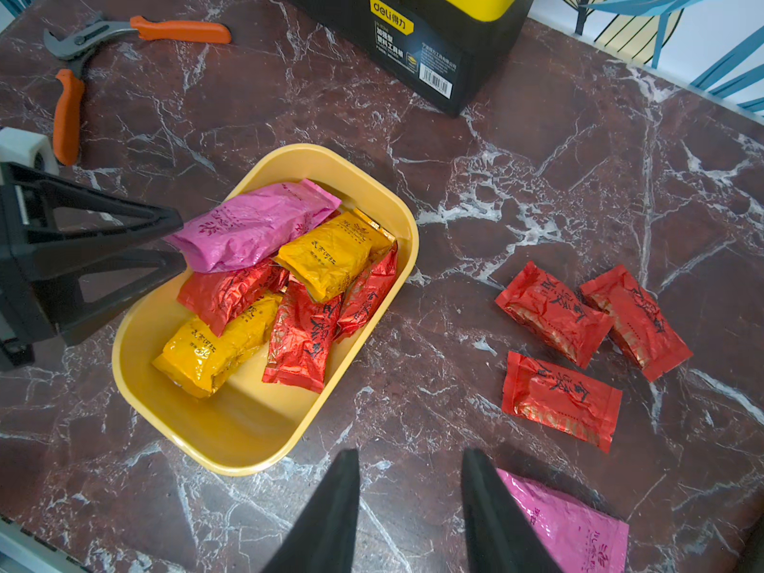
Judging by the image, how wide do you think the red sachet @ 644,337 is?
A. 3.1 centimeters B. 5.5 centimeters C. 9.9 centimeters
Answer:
B
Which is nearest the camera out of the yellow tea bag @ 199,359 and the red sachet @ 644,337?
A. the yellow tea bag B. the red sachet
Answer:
A
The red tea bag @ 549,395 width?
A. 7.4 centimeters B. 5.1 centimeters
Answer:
B
